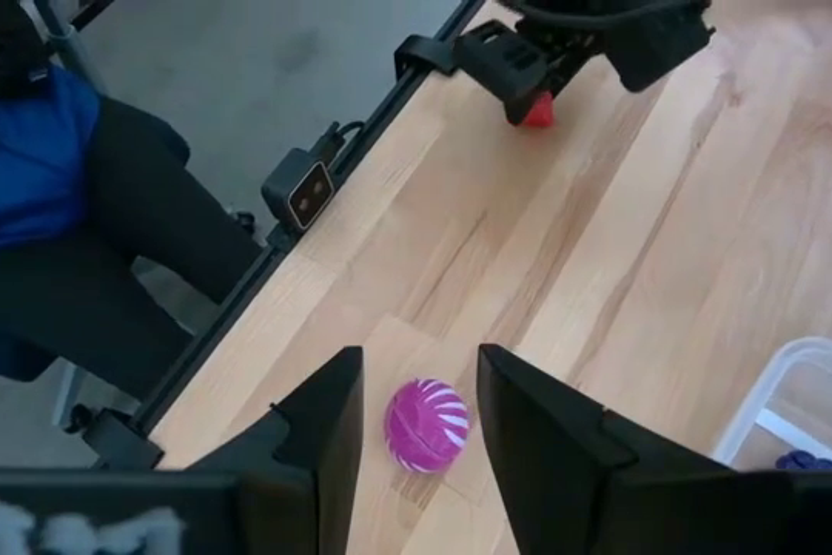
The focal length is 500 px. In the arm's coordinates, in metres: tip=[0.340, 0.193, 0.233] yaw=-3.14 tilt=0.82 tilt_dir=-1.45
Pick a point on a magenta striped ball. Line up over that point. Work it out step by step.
Magenta striped ball: pixel (427, 409)
Spot straight below the gripper: (428, 462)
Error right in the image ~ 0.000 m
Error up in the image ~ 0.028 m
Image right, in the arm's axes = (cos(yaw), sin(yaw)) = (cos(-3.14), sin(-3.14)) = (-1.000, -0.002)
Image up, in the arm's axes = (-sin(yaw), cos(yaw)) = (0.002, -1.000)
Move = error right * image right + error up * image up = 0.000 * (-1.000, -0.002) + 0.028 * (0.002, -1.000) = (0.000, -0.028) m
New position = tip + move = (0.340, 0.193) + (0.000, -0.028) = (0.340, 0.165) m
Length of the move = sqrt(0.000**2 + (-0.028)**2) = 0.028 m
Lined up to begin with (within 0.02 m)? 0.028 >= 0.02, so no
